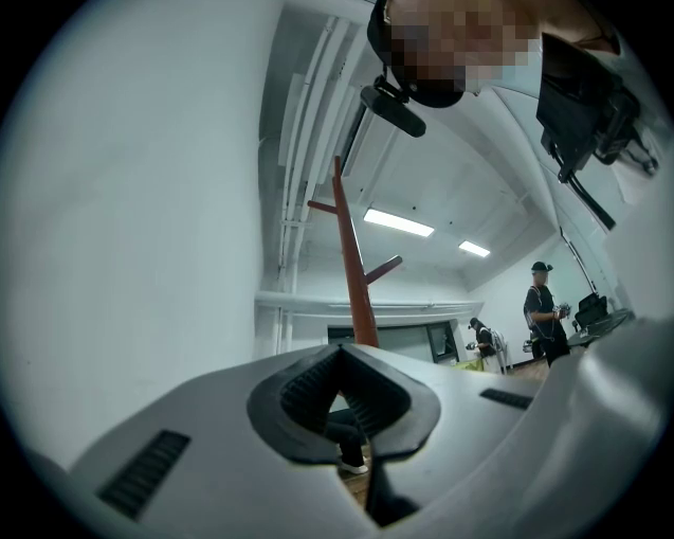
Prompt: Which lies at a shorter distance from the camera: the spot at pixel (305,208) or the ceiling light at (398,222)?
Response: spot at pixel (305,208)

Prompt: Which is nearer in depth, the spot at pixel (476,186) or the spot at pixel (219,147)?
Response: spot at pixel (219,147)

Prompt: If I'm looking through this camera, how far away is the spot at pixel (333,322)? Give it in m. Roughly is fine. Number only.
Response: 2.5

